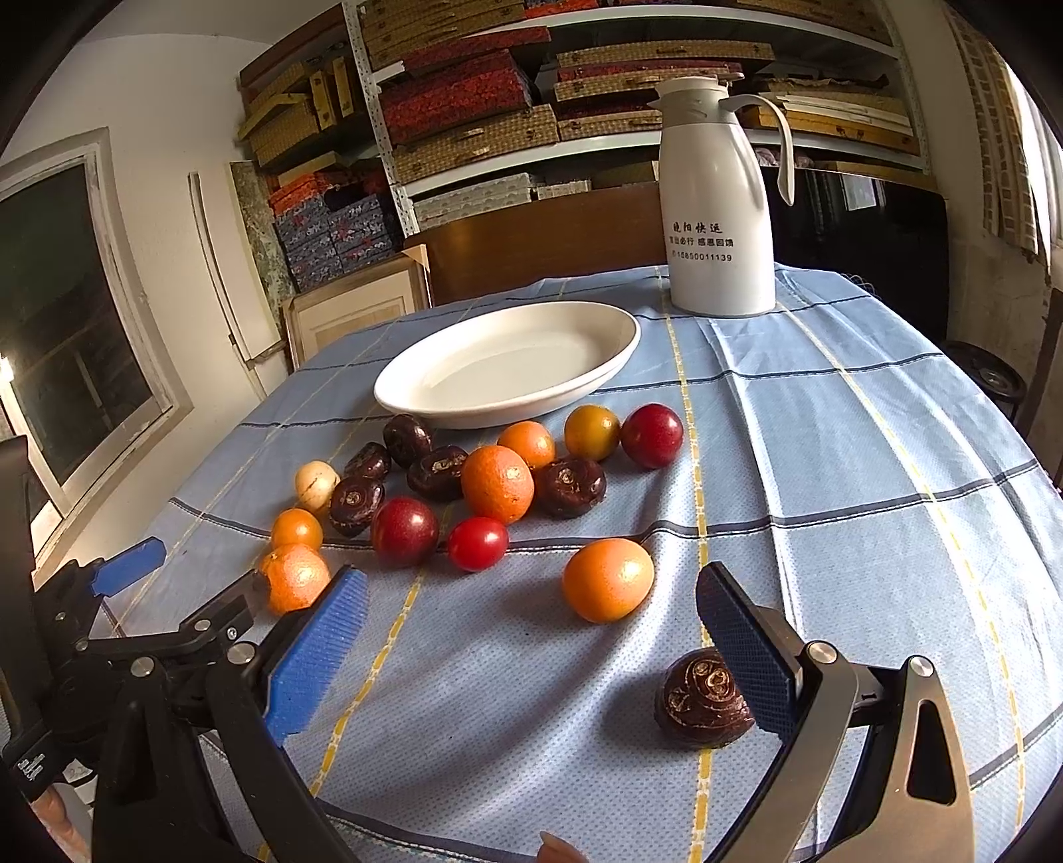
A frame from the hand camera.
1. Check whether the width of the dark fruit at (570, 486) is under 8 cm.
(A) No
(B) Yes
B
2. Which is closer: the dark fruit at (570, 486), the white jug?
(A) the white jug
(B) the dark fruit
B
